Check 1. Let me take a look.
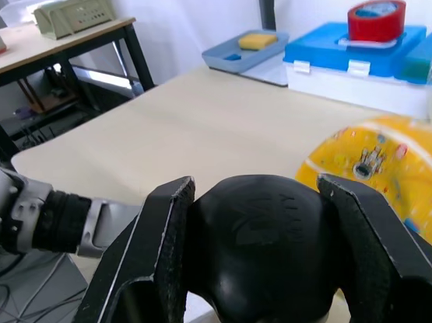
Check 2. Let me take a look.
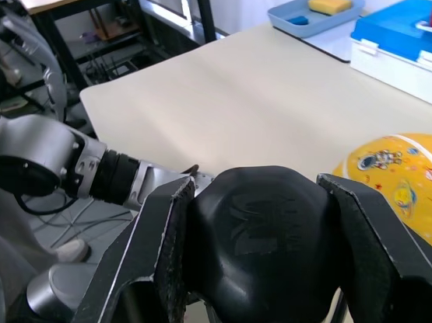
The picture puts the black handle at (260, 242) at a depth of 2.8 inches.
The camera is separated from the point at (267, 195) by 3.1 inches.
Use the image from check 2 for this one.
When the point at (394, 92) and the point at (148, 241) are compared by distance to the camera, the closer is the point at (148, 241).
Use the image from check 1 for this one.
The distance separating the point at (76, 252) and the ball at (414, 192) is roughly 11.6 inches.
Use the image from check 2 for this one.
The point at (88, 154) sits 13.0 inches from the camera.
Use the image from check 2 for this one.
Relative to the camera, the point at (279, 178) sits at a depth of 3.3 inches.
